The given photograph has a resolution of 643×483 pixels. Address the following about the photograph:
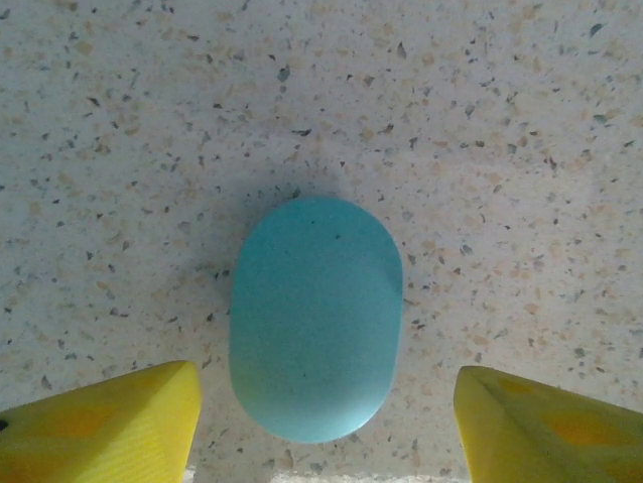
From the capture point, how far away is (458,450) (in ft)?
0.41

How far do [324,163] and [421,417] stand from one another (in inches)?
3.30

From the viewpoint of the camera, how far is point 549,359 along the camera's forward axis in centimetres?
12.4

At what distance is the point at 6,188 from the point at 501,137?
5.49 inches

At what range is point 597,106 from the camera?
4.58 inches

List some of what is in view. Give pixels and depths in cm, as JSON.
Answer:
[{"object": "teal oval charging case", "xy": [316, 317], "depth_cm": 9.1}]

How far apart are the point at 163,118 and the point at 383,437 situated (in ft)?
0.38

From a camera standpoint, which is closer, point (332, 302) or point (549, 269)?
point (332, 302)

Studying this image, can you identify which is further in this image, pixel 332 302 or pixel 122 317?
pixel 122 317

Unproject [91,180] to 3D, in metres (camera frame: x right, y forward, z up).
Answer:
(-0.063, 0.106, 0.017)

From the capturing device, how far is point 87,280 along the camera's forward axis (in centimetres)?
10.9

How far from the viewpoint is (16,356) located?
11.0 cm

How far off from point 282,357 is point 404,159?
64 mm

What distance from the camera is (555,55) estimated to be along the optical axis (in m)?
0.11

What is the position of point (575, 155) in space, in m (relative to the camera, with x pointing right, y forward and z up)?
(0.077, 0.117, 0.026)

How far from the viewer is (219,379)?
116 mm

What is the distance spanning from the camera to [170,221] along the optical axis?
0.359 ft
